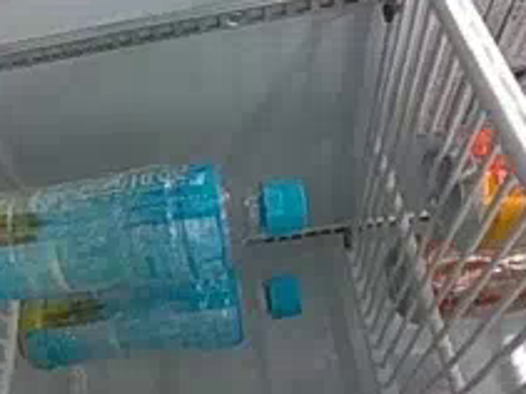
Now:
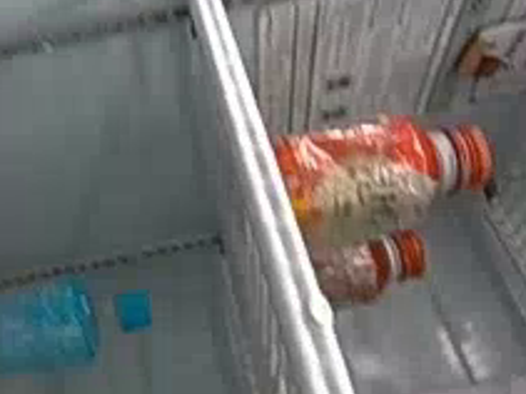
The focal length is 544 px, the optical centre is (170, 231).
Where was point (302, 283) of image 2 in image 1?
out of view
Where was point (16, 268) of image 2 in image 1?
hidden
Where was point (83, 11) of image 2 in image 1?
out of view
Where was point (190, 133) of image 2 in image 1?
[346, 119]
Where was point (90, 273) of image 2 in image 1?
hidden
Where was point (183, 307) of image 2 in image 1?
hidden
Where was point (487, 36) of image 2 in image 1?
out of view
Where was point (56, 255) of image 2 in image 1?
hidden
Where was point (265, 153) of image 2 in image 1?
out of view
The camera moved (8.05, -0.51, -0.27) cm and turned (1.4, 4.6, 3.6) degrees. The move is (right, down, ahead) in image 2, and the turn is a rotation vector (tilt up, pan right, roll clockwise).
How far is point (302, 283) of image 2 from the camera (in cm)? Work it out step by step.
Same point in image 1: out of view, so can't triangulate
Depth by eye ≈ 17.5 cm
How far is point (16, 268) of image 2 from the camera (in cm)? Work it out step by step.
Same point in image 1: hidden, so can't triangulate
Depth by eye ≈ 55.7 cm
